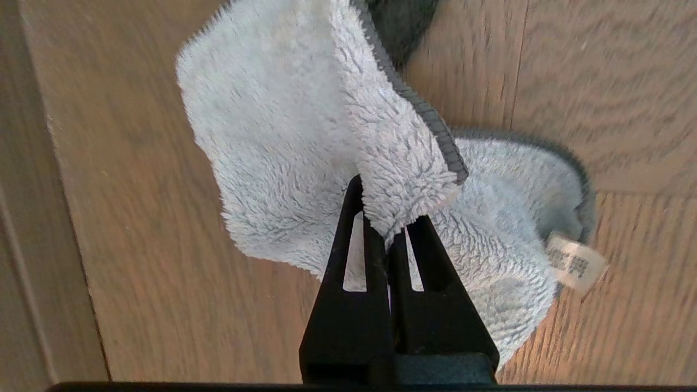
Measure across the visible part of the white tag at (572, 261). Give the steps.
True size ~ 2.0 cm
Edge pixels: (561, 283), (582, 244)
Apparent size = sqrt((582 - 561)**2 + (283 - 244)**2) = 44 px
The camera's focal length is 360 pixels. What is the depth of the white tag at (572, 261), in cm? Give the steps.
Depth = focal length * true size / apparent size = 360 * 2.0 / 44 = 16.4 cm
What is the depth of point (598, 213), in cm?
15.4
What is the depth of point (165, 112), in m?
0.187
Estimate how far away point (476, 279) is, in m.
0.153
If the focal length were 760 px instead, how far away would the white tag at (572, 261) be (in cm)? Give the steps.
Depth = focal length * true size / apparent size = 760 * 2.0 / 44 = 34.5 cm
